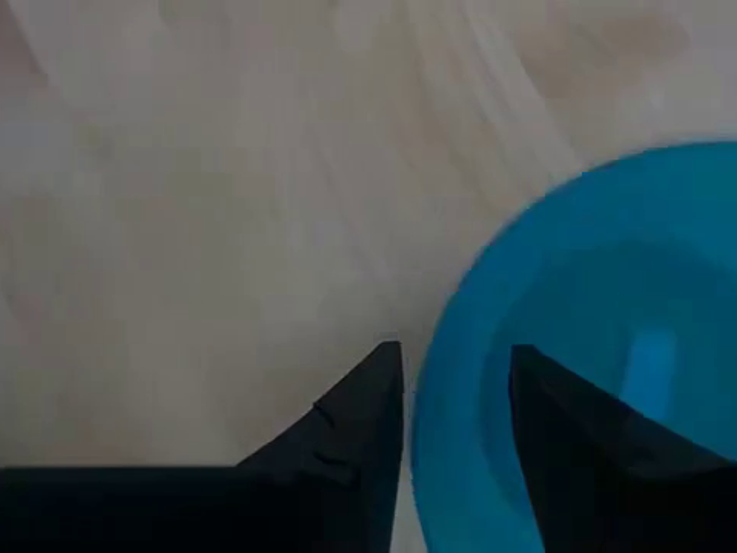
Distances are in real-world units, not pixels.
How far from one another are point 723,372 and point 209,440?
5.84 inches

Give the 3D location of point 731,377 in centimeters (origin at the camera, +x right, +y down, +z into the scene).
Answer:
(9.9, 2.7, 12.8)

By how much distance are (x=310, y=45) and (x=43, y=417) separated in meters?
0.14

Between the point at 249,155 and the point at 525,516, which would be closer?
the point at 525,516

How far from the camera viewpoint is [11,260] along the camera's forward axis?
0.17m

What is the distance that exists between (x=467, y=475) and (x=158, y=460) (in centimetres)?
9.3

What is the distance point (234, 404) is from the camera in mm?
153

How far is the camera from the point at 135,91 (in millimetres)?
164

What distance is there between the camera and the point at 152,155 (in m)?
0.16

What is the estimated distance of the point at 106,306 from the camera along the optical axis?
0.16 metres

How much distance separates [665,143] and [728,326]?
0.05 meters

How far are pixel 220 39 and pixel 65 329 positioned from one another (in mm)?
104

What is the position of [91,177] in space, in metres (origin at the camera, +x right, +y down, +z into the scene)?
(-0.088, -0.032, 0.165)

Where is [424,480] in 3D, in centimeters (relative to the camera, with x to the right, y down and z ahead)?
(1.6, 5.6, 13.6)

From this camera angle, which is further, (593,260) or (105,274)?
(105,274)

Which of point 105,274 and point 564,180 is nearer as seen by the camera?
point 564,180

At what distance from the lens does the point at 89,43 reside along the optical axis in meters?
0.17

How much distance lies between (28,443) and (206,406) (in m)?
0.06

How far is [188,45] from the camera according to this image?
16.2cm

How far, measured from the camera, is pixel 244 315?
0.15 m

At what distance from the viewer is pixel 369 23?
0.502 ft
